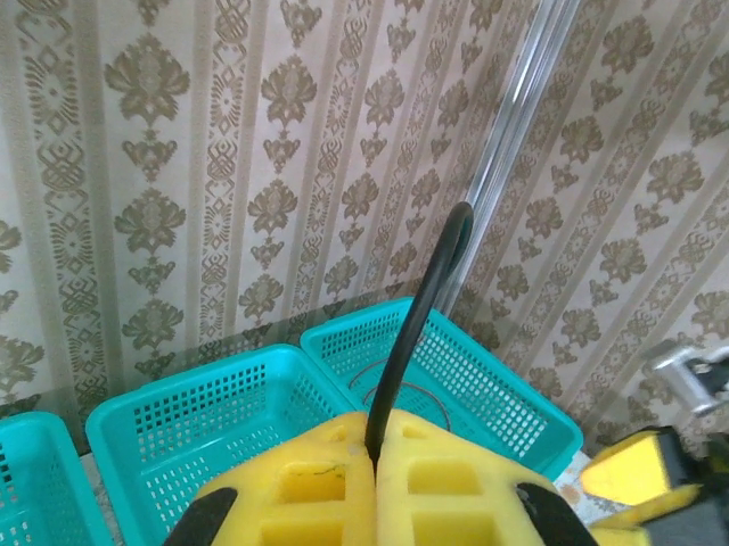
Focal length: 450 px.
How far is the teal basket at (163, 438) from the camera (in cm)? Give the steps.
True size ~ 26.5 cm
Edges: (107, 490), (303, 354)
Size in the image = sqrt((303 - 107)**2 + (490 - 354)**2) = 239 px
Distance = focal length * true size / size in the image = 450 * 26.5 / 239 = 49.9 cm
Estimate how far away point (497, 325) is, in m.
0.87
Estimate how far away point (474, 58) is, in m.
0.62
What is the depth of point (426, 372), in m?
0.78
